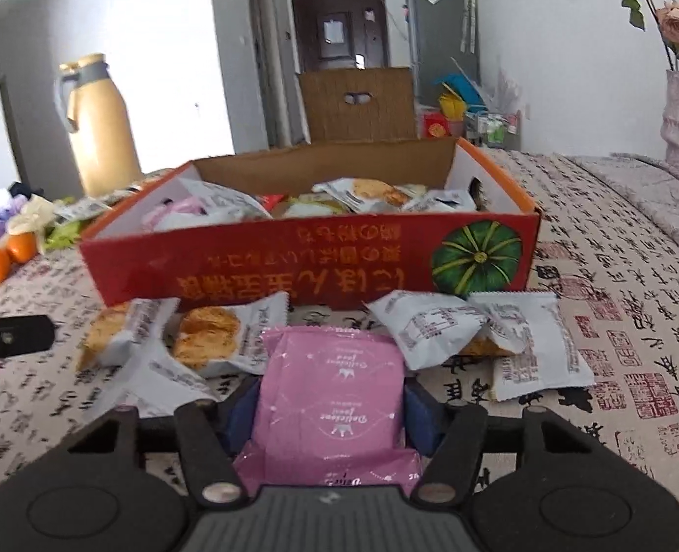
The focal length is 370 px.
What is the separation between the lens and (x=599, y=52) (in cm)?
78.9

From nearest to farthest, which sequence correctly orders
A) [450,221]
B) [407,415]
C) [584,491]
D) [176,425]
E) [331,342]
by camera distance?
1. [584,491]
2. [176,425]
3. [407,415]
4. [331,342]
5. [450,221]

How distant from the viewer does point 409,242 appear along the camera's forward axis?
20.3 cm

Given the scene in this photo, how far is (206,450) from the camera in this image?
0.066 metres

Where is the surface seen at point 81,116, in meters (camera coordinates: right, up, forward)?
(-0.492, 0.319, 0.525)

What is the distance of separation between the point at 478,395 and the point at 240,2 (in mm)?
3541

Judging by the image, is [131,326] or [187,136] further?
[187,136]

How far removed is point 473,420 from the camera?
0.080 metres

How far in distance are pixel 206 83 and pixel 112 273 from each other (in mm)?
2724

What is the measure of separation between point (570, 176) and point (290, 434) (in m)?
0.577

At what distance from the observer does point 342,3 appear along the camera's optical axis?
3.603m

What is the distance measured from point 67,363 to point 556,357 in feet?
1.046

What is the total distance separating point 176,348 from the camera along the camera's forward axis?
0.647 ft

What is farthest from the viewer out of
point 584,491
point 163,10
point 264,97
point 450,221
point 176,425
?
point 264,97

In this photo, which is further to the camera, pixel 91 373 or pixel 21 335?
pixel 91 373

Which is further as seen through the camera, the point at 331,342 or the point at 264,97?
the point at 264,97

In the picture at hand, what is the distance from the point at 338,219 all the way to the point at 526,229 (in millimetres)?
110

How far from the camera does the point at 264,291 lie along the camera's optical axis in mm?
231

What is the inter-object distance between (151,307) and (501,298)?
221mm

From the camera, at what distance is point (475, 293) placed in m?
0.211

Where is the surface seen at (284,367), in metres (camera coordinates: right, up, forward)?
(-0.020, -0.033, 0.127)

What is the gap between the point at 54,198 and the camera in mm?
3037

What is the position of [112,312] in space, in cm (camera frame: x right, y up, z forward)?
(-15.5, -2.3, 21.6)
